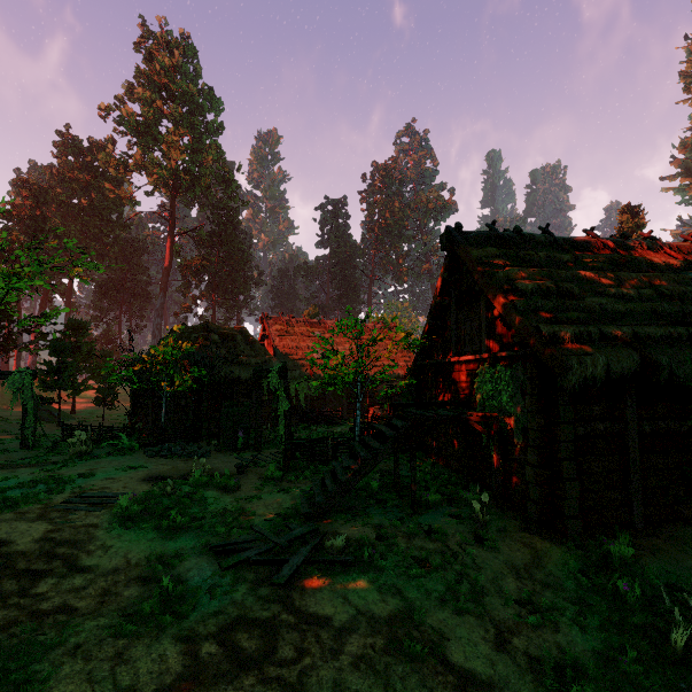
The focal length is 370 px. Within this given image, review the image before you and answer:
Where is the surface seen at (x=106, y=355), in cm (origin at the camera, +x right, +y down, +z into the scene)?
(-2561, 96, 3925)

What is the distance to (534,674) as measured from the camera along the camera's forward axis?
461 cm

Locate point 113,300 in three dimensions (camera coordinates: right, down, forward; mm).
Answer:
(-36039, -7128, 56924)

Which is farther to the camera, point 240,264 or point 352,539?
point 240,264

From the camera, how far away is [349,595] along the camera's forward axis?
5.60m

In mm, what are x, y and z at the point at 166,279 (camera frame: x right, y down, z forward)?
(-26887, -10023, 55274)

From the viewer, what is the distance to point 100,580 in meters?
6.01

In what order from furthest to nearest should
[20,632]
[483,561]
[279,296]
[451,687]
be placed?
[279,296], [483,561], [20,632], [451,687]

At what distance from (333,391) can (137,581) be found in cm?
2101

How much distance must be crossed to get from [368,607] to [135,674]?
3.00 meters

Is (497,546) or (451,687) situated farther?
(497,546)

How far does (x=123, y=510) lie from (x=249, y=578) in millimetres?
4042

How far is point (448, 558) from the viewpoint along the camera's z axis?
21.7 feet

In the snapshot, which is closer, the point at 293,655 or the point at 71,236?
the point at 293,655

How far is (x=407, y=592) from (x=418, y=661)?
1203 mm

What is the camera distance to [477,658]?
4733 mm

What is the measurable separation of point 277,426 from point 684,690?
20.7 metres

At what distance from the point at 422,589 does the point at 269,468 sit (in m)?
7.22

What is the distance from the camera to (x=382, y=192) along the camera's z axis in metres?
70.1

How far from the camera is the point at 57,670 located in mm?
4119

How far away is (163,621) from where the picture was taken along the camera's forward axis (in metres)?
4.85

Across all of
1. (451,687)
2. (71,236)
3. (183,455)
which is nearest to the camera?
(451,687)

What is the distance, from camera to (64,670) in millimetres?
4119
